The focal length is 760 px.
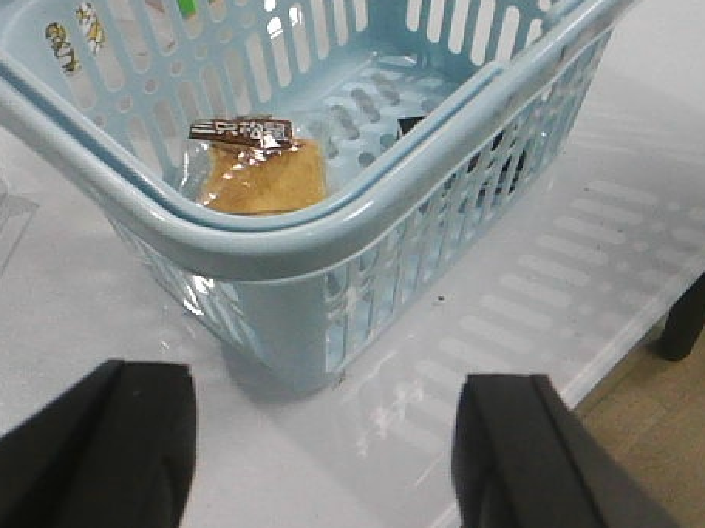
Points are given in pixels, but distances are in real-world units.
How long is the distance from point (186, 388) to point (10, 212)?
442 mm

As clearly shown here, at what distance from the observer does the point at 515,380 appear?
0.112 meters

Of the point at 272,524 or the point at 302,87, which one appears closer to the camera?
the point at 272,524

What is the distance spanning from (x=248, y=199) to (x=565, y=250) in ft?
0.635

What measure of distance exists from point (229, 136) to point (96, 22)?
0.091m

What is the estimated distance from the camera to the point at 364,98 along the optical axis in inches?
21.08

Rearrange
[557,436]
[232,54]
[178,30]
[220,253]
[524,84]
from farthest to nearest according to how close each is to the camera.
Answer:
[232,54] > [178,30] > [524,84] > [220,253] > [557,436]

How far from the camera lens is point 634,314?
1.437ft

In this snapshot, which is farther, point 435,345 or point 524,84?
point 435,345

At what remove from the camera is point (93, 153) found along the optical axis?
0.275 metres

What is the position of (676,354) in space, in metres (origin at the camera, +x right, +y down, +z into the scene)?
(0.520, 0.145, 1.245)

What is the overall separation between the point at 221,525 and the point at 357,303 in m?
0.131

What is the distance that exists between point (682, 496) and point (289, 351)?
97.3 centimetres

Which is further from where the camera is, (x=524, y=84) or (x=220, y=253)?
(x=524, y=84)

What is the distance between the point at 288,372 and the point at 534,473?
11.83 inches

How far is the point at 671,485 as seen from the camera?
1143mm

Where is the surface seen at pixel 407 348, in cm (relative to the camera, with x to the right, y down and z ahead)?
(3.1, 4.8, 43.0)

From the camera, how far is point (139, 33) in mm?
402

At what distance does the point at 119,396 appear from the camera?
105 millimetres

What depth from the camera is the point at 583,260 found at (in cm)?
46.0

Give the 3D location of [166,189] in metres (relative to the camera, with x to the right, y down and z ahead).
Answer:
(-0.065, -0.026, 0.262)

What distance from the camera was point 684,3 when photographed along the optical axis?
58.7 cm

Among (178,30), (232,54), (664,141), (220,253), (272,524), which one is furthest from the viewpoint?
(664,141)
